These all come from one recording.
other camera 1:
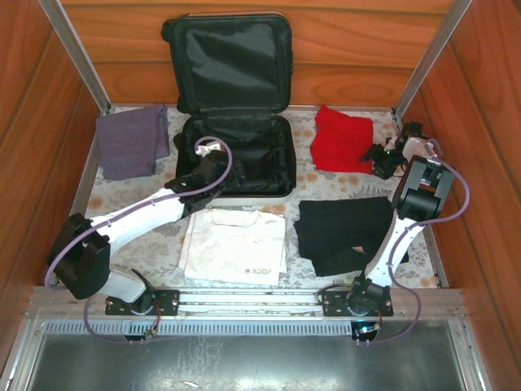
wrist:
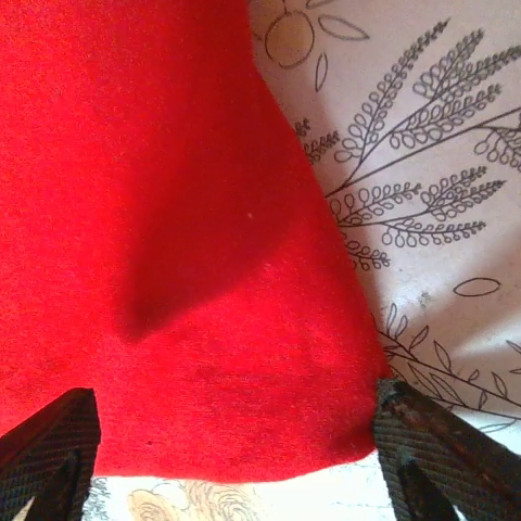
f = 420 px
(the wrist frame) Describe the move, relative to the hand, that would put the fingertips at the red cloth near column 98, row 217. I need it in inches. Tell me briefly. Travel 1.5 in to the left, 1.2 in up and 1.5 in forward.
